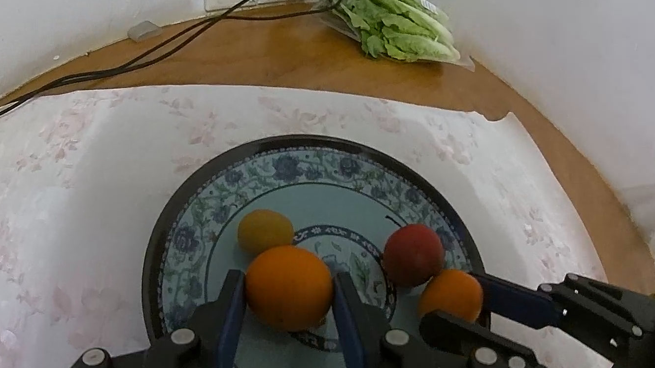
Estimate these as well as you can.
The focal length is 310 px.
Prompt: Compared with the bagged green lettuce, does the small brownish-green fruit near (261, 229) need the focus ring turned more toward minimum focus?
Response: yes

Prompt: Sorting items by how far they are from the camera, closest first, does the bagged green lettuce come after the orange near (286, 282)?
Response: yes

Prompt: Scanning the photo bottom row first and moving up, which gets encountered earlier, the small brownish-green fruit near (261, 229) or the bagged green lettuce?
Response: the small brownish-green fruit

Prompt: If a robot wrongly reported which side of the bagged green lettuce the small brownish-green fruit near (261, 229) is on, what did it report, right or left?
Response: right

Prompt: Measuring how far the orange near (286, 282) is from the bagged green lettuce, with the tape's end hooked on the bagged green lettuce, which way does the tape run across the photo: left or right?
Response: left

